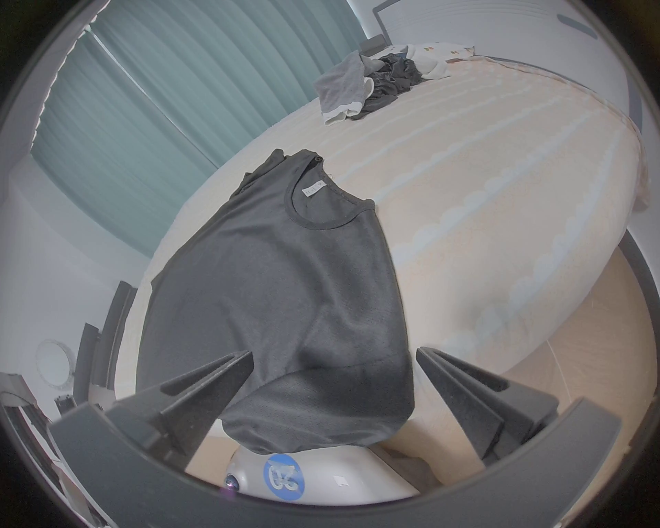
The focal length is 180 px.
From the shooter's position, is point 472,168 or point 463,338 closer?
point 463,338

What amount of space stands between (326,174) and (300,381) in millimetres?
252

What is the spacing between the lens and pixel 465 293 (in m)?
0.098

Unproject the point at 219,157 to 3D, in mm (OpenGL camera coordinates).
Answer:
(-987, 955, -1296)

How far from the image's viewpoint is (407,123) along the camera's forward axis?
235mm

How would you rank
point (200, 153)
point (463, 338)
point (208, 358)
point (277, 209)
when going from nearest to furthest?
point (463, 338), point (208, 358), point (277, 209), point (200, 153)

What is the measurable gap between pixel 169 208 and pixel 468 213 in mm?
2329

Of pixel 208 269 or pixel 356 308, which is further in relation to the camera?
pixel 208 269

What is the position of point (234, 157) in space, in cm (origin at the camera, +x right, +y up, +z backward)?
(-62.9, 69.7, -98.3)

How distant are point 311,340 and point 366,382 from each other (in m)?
0.051

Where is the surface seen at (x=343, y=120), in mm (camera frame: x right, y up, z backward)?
(34, 355, -368)

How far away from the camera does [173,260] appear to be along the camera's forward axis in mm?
409

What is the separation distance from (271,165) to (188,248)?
0.966 ft

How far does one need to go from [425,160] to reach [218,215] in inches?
16.68

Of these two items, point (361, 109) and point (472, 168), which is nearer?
point (472, 168)

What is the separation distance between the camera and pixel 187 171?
1276mm

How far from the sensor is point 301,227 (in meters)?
0.206

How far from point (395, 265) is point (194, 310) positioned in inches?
11.42

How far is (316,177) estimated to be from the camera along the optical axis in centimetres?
25.7

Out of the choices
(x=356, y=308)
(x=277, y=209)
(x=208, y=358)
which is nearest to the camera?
(x=356, y=308)

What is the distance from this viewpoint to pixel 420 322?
10.5 cm

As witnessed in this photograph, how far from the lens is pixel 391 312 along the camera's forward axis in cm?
11.3

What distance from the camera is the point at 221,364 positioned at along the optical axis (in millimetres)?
67
